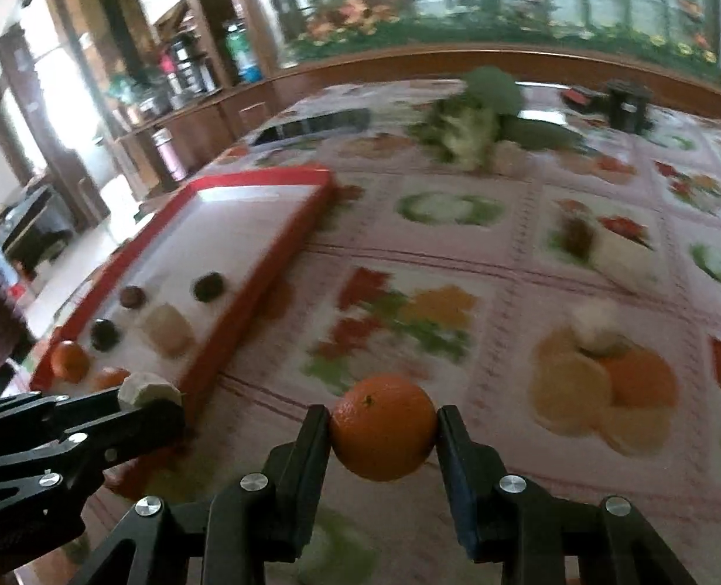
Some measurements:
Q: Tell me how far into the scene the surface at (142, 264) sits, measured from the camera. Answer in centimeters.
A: 33.1 centimeters
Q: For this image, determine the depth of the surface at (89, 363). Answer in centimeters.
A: 24.5 centimeters
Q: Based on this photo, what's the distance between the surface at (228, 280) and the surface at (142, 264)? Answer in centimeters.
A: 14.2 centimeters
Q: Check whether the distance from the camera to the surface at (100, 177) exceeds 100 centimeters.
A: yes
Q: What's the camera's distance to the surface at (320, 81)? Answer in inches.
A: 47.7 inches
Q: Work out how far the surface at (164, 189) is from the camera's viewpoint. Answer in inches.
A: 54.8 inches
